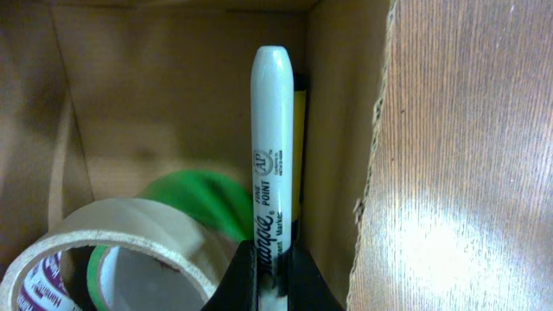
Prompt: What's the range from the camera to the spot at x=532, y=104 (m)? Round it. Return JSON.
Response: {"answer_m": 0.17}

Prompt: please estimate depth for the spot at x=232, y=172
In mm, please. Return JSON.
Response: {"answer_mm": 175}

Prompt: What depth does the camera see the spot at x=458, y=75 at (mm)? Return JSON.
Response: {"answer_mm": 163}

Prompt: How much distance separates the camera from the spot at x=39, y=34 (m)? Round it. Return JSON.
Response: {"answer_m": 0.14}

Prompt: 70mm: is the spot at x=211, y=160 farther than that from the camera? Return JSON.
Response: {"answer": true}

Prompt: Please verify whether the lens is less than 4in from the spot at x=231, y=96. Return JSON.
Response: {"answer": false}

